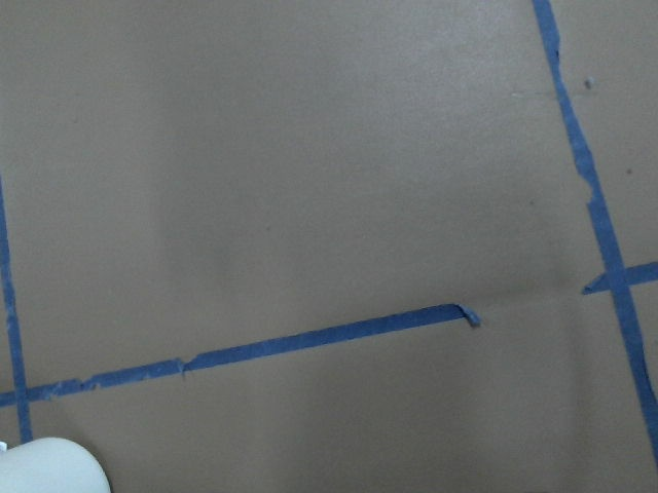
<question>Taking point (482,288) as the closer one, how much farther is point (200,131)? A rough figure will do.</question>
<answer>47 millimetres</answer>
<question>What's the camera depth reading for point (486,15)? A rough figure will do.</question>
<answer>294 millimetres</answer>
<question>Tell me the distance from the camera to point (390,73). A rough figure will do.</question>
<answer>303 millimetres</answer>
